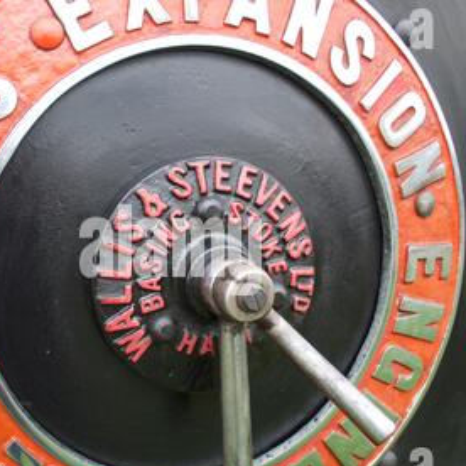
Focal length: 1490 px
The physical width of the central hub @ <191, 254> comes out to 0.22 metres.
